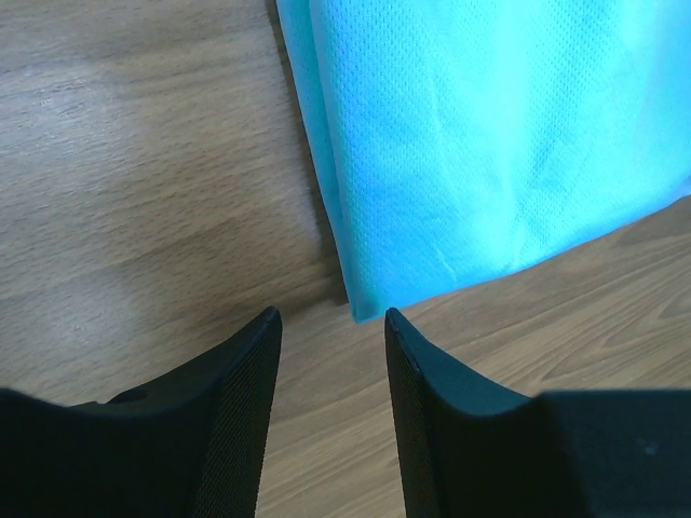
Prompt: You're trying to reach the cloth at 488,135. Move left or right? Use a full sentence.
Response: In this image, the cloth at 488,135 sits on the gripper's right.

